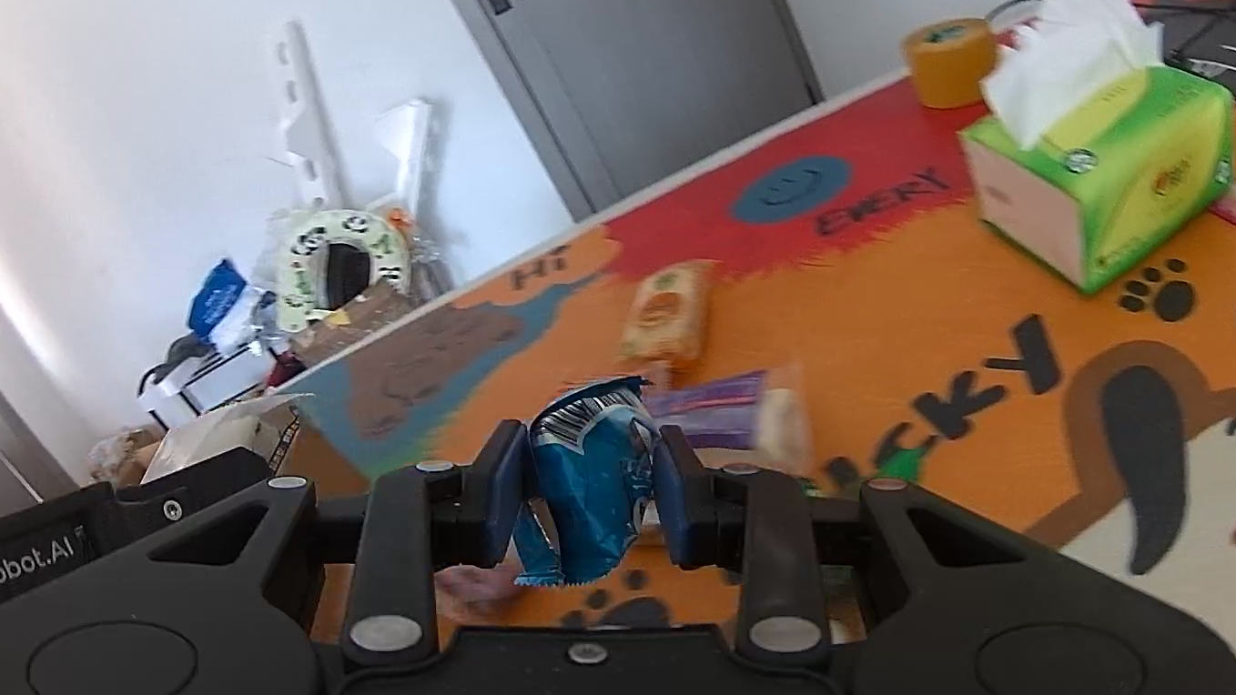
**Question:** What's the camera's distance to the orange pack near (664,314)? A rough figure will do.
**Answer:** It's 0.37 meters away.

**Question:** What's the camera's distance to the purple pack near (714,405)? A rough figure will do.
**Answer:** It's 0.27 meters away.

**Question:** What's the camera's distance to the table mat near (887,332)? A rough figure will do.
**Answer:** It's 0.30 meters away.

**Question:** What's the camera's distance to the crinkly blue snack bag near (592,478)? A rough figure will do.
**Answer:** It's 0.12 meters away.

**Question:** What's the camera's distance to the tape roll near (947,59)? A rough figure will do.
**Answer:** It's 0.44 meters away.

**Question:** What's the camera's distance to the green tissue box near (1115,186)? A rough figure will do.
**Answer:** It's 0.22 meters away.

